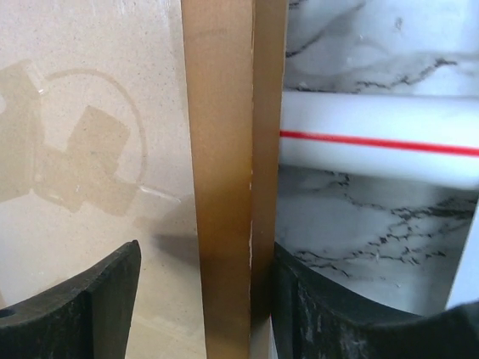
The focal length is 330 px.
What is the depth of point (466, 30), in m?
0.096
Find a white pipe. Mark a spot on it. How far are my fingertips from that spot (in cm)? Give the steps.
Where the fingertips would meet: at (200, 249), depth ~ 14.9 cm
White pipe: at (425, 139), depth ~ 8.7 cm
Ahead = object depth - fingertip depth = 8.7 - 14.9 = -6.2 cm
Right of the fingertips ~ 6.2 cm
Down from the fingertips ~ -3.7 cm
Total distance = sqrt(ahead**2 + right**2 + down**2) = sqrt((-6.2)**2 + 6.2**2 + (-3.7)**2) = 9.5 cm
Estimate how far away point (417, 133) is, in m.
0.087
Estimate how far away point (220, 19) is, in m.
0.089
